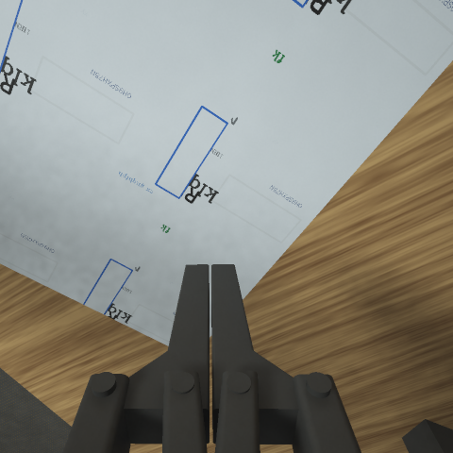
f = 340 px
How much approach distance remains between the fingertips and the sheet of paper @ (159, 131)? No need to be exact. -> 9 cm
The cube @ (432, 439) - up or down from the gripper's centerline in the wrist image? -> down
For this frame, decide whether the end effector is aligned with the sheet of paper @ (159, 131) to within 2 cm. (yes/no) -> no
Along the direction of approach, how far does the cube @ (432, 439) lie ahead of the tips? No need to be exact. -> 7 cm
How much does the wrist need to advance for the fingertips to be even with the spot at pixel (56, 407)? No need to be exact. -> 9 cm
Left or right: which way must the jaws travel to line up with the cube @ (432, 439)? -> right
